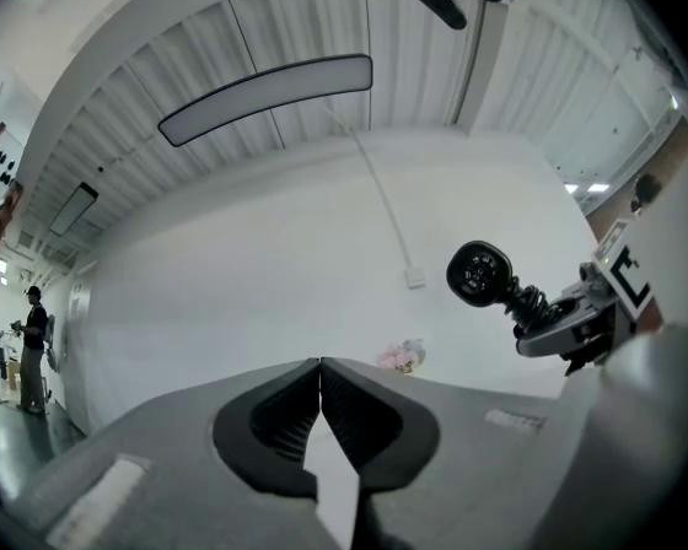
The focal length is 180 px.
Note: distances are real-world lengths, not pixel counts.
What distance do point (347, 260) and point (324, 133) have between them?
3.539 ft

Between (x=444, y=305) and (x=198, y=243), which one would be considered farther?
(x=198, y=243)

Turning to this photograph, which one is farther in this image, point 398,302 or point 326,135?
point 326,135

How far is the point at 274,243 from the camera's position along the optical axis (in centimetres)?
94.6

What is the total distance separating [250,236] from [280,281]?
14.04 inches

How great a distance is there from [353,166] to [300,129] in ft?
1.729

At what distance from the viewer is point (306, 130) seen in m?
1.145

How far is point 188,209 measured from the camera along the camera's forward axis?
1078 mm

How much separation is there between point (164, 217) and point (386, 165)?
178.8cm

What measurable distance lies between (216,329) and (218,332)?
0.050ft

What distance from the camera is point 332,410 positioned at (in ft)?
0.300

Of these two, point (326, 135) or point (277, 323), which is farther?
point (326, 135)

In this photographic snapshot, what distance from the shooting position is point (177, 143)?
25.12 inches

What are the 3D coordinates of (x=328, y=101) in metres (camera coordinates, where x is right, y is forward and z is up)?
(-0.073, 0.966, 1.186)

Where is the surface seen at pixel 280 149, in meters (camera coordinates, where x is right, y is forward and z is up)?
(-0.476, 1.213, 0.991)

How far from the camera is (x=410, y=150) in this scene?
3.753ft

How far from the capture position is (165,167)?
966 millimetres

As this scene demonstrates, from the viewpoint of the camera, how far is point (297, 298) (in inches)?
33.53

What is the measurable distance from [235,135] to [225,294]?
45.32 inches

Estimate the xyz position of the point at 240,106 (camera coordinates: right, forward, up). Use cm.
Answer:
(-48.5, 61.3, 83.1)

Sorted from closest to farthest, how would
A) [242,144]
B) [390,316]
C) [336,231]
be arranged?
[390,316], [336,231], [242,144]

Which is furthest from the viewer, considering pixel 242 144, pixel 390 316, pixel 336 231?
pixel 242 144

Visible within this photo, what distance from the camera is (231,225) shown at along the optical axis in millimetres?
1001
